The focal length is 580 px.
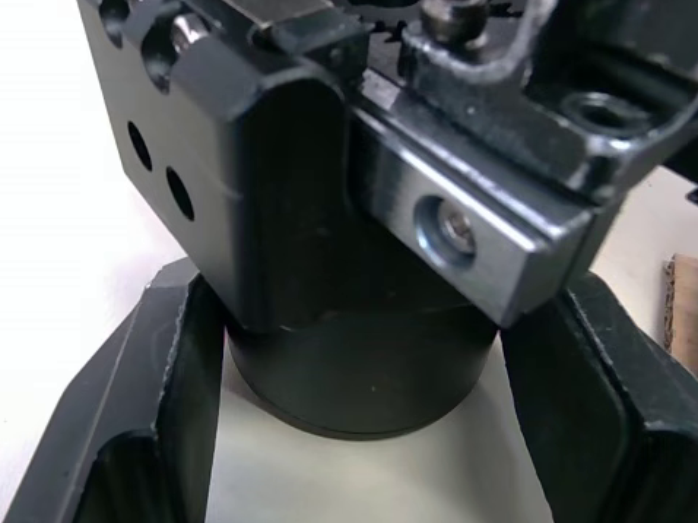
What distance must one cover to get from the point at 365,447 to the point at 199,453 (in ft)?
0.108

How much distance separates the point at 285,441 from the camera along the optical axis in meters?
0.096

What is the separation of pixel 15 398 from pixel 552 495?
0.084 metres

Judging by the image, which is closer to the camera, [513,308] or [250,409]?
[513,308]

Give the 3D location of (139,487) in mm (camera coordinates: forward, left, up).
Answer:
(61, 22, -24)

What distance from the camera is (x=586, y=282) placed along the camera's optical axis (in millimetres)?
75

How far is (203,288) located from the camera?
7.6 cm

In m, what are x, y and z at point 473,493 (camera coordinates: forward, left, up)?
(0.094, -0.019, -0.036)

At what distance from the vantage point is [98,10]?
2.43 inches

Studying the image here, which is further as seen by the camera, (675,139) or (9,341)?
(9,341)

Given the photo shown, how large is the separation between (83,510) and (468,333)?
0.170 ft

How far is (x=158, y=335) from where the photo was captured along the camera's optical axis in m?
0.067

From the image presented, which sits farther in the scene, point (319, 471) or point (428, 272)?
point (319, 471)

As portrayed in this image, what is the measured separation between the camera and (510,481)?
9.6cm

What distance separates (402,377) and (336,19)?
50 millimetres

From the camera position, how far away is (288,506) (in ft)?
0.297

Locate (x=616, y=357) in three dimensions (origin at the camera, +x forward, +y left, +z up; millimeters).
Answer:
(66, -29, -10)

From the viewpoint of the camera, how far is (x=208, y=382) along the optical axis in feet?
0.253

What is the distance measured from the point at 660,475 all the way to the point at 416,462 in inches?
1.62

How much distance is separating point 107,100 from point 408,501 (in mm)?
73

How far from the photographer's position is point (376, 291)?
0.216 feet
